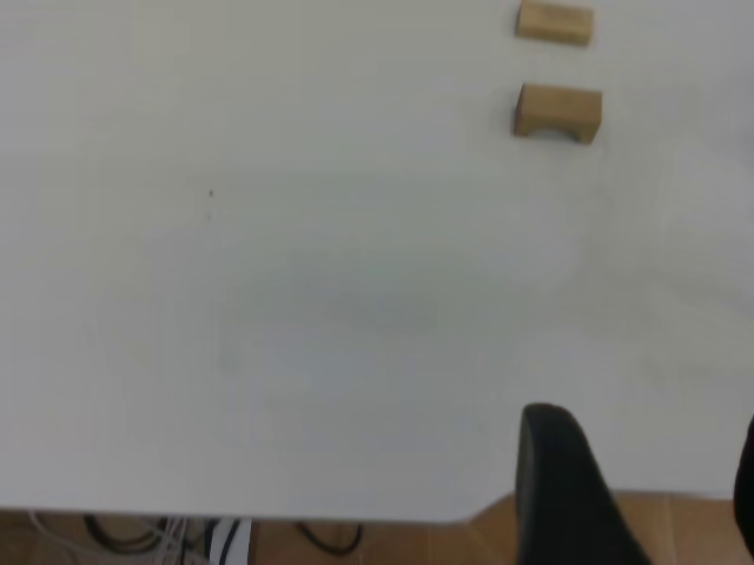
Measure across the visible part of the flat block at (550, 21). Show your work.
Actual size ≈ 6.3 cm
Edge pixels: (517, 17), (593, 28)
Size in the image = √((593 - 517)² + (28 - 17)²) = 77 px
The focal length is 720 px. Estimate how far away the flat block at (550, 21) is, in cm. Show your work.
Depth = focal length × actual size / size in the image = 720 × 6.3 / 77 = 58.9 cm
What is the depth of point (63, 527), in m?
1.29
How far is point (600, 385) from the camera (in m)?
0.49
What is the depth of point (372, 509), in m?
0.46
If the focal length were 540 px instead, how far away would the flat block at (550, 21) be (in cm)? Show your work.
Depth = focal length × actual size / size in the image = 540 × 6.3 / 77 = 44.2 cm
